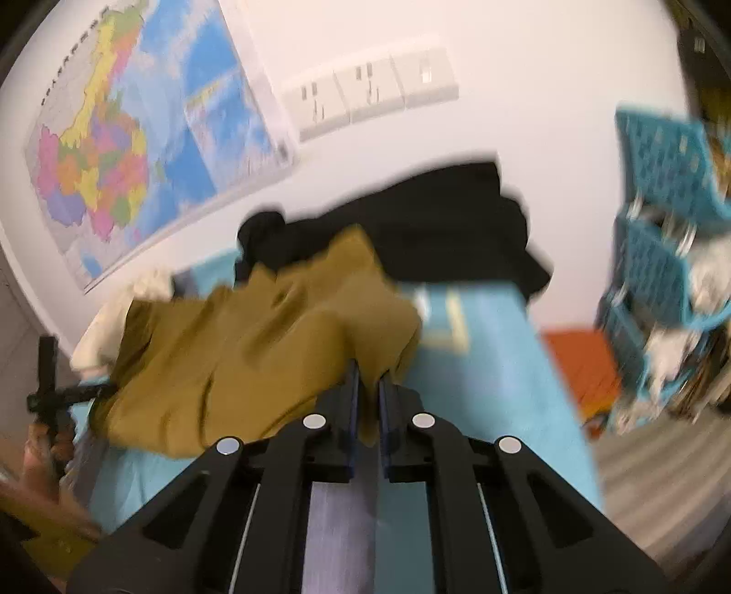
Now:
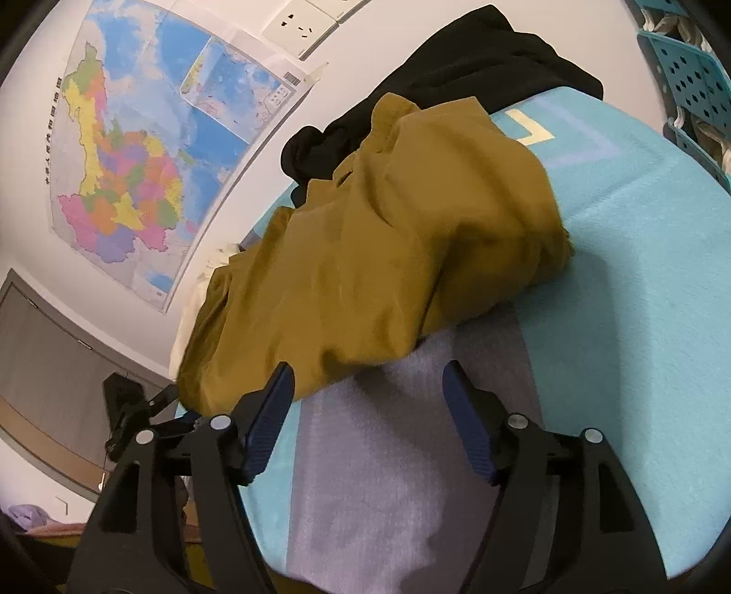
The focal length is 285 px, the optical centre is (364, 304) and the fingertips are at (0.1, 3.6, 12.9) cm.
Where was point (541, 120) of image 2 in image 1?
[469, 319]
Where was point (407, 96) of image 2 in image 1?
[374, 239]
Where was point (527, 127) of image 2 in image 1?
[455, 322]
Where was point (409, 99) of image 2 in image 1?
[372, 247]
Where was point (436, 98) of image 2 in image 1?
[399, 257]
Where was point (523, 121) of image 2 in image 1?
[455, 312]
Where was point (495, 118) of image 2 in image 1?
[434, 291]
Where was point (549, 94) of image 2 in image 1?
[492, 292]
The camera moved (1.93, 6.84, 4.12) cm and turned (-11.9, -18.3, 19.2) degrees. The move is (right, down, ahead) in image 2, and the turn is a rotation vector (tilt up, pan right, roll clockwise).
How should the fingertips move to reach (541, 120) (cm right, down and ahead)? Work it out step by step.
Same point in image 1: (469, 319)
Lens distortion: too large to triangulate
Estimated depth: about 14.5 cm
Right of the camera: about 12.9 cm
Down from the camera: about -13.4 cm
Offset = (right, down, depth) - fingertips = (12.9, -13.4, 14.5) - (0.1, 3.6, 12.9) = (12.8, -17.0, 1.6) cm
Between the fingers? no
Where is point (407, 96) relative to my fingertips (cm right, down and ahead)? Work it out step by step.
Same point in image 1: (374, 239)
Lens distortion: too large to triangulate
Estimated depth: about 22.1 cm
Right of the camera: about 4.1 cm
Down from the camera: about -20.3 cm
Offset = (right, down, depth) - fingertips = (4.1, -20.3, 22.1) - (0.1, 3.6, 12.9) = (4.0, -23.9, 9.2) cm
Between the fingers? no
